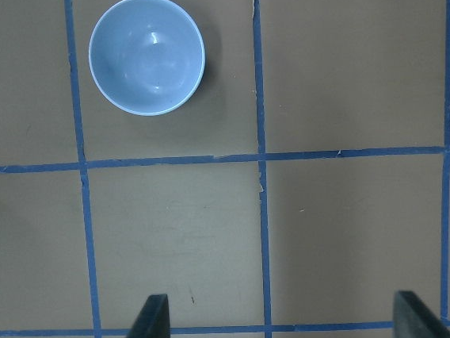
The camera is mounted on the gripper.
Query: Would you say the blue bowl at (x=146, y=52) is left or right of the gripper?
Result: left
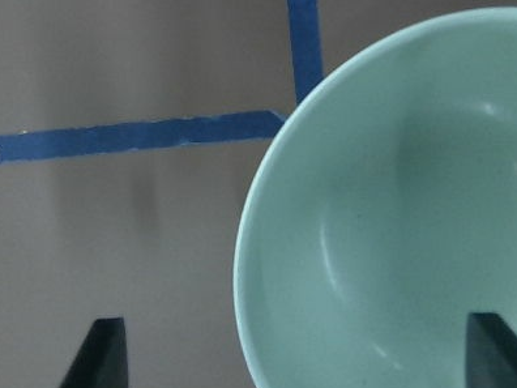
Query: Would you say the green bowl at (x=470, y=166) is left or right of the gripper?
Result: right
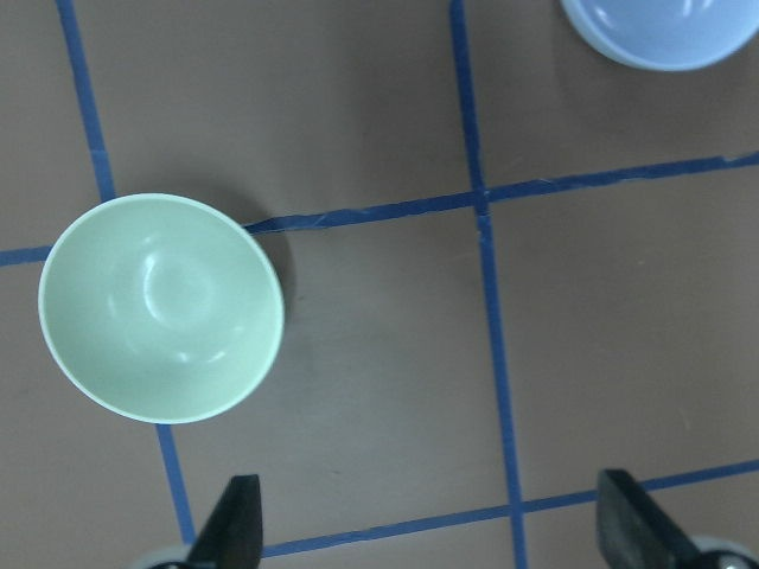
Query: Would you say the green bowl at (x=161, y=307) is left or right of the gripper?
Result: left
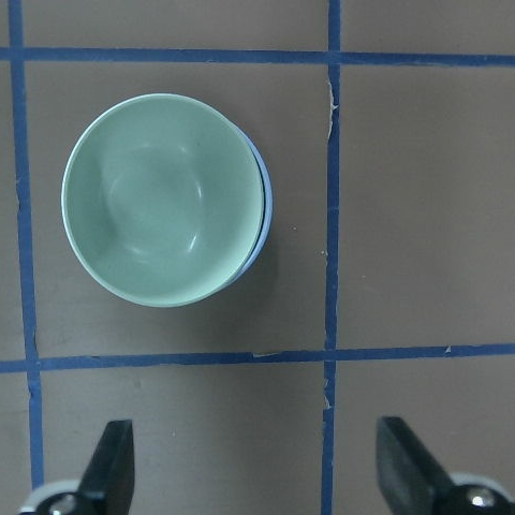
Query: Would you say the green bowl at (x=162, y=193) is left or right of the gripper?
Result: left
